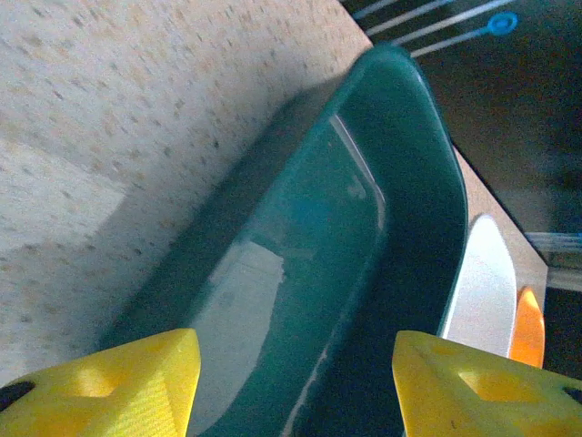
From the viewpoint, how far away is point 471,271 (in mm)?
381

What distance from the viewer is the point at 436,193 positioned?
0.24m

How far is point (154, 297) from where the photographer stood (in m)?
0.14

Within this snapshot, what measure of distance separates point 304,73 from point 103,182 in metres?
0.14

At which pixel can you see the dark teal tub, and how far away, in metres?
(364, 228), 0.263 metres

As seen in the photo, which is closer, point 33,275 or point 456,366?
point 456,366

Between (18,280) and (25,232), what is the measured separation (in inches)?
0.69

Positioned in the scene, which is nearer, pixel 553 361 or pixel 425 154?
pixel 425 154

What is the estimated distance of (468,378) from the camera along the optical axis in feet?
0.23

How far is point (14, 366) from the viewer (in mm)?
127

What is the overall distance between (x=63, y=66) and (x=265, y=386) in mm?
190

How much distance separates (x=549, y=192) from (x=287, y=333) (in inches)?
16.84

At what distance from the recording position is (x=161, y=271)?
0.16 m

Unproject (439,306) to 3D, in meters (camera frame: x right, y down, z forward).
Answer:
(0.090, 0.053, 0.213)

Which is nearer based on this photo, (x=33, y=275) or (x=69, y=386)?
(x=69, y=386)

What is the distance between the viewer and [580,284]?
771 mm

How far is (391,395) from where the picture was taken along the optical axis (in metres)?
0.20

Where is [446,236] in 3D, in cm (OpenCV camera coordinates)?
(10.5, 1.2, 23.8)
